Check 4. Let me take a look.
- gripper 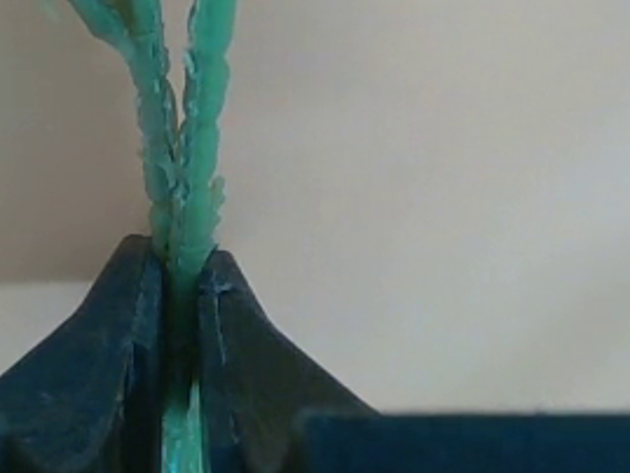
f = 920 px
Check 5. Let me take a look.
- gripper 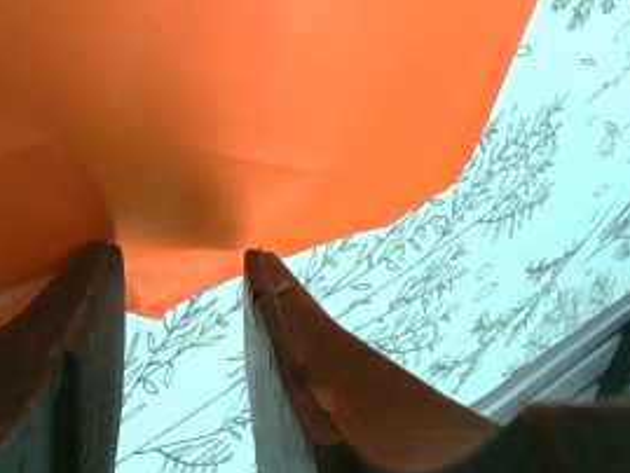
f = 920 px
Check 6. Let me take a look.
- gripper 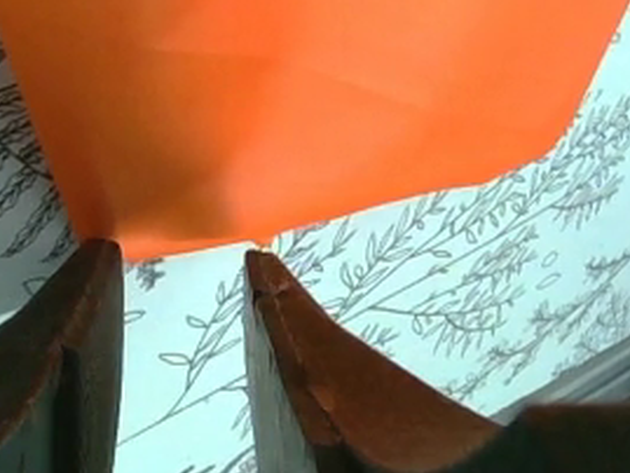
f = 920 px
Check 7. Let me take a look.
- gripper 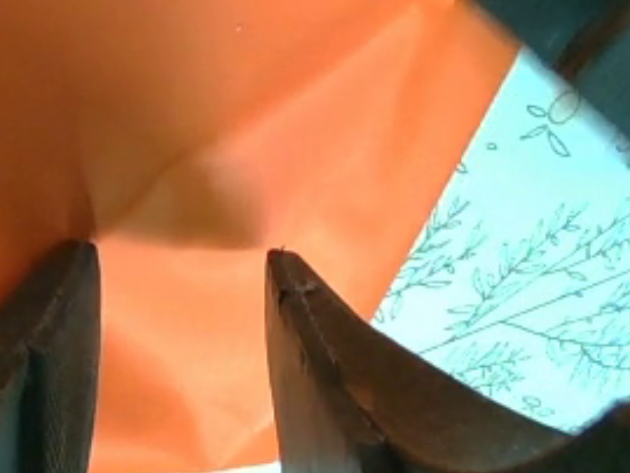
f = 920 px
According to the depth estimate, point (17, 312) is 10.7 cm from the camera.
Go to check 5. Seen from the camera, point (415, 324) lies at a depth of 25.6 cm.
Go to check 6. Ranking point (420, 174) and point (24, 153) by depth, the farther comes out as point (420, 174).
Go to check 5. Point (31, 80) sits 11.4 cm from the camera.
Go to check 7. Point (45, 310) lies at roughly 10.9 cm from the camera.
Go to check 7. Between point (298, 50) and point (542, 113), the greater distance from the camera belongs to point (542, 113).
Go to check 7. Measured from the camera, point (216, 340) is 17.7 cm away.
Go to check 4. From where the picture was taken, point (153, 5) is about 12.2 cm away.
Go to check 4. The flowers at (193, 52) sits 13.1 cm from the camera.
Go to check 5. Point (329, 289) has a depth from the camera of 21.0 cm.
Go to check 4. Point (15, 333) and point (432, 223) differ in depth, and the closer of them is point (15, 333).
